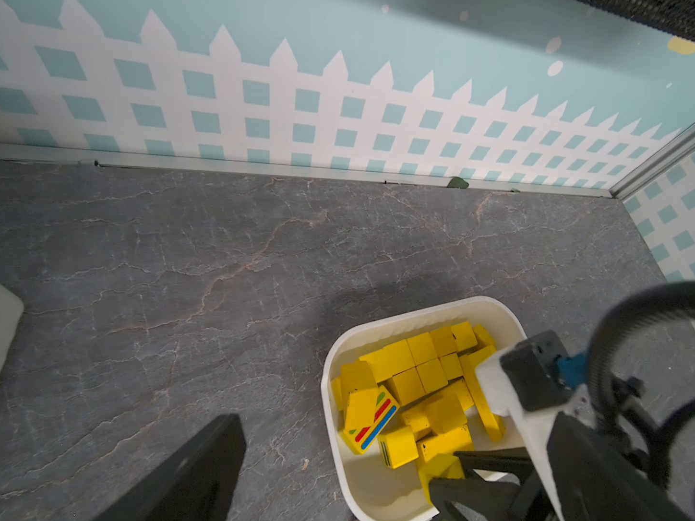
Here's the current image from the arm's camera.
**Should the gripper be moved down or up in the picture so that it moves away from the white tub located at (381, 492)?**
up

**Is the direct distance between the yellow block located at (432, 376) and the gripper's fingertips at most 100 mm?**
No.

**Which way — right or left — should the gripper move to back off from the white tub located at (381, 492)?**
right

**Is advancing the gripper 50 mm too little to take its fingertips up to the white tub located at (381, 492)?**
Yes.

